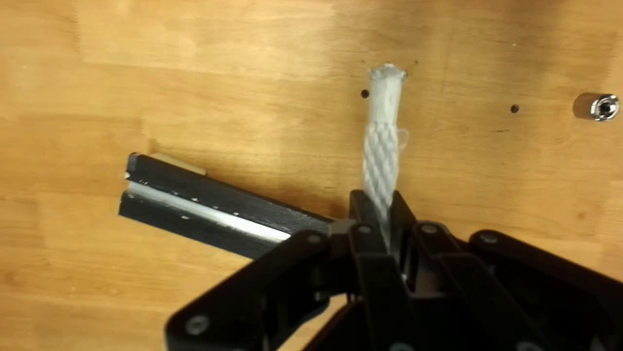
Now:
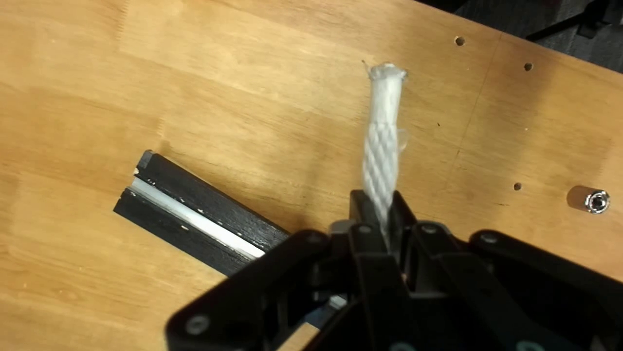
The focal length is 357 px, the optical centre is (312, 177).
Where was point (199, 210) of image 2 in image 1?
[194, 199]
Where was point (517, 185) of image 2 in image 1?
[514, 107]
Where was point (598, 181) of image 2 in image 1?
[607, 84]
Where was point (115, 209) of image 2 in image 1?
[120, 213]
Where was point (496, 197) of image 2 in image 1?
[492, 125]
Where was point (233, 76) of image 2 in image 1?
[196, 60]
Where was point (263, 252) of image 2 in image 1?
[261, 227]
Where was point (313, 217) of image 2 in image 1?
[308, 182]
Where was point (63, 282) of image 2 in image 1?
[102, 281]
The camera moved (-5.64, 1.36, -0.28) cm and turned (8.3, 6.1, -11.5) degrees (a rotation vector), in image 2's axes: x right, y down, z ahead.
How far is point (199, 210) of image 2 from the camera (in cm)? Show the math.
Same point in image 1: (194, 199)
Lens distortion: small
Without the rotation = (194, 199) rotated by (-8.3, -6.1, 11.5) degrees = (141, 224)
Shift in x = 141 − 199 = -58 px
Pixels from centre = 141 − 312 = -171 px
Depth = (focal length × move right − pixels from centre × move ahead) / shift = (357 × (-5.64) − (-171) × (-0.28)) / (-58) = (-2013.48 − 47.88) / (-58) = -2061.36 / (-58) = 35.5 cm
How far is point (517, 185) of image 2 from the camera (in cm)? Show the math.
Same point in image 1: (514, 107)
Lens distortion: small
Without the rotation = (514, 107) rotated by (-8.3, -6.1, 11.5) degrees = (469, 197)
Shift in x = 469 − 517 = -48 px
Pixels from centre = 469 − 312 = 157 px
Depth = (focal length × move right − pixels from centre × move ahead) / shift = (357 × (-5.64) − 157 × (-0.28)) / (-48) = (-2013.48 − (-43.96)) / (-48) = -1969.52 / (-48) = 41.0 cm
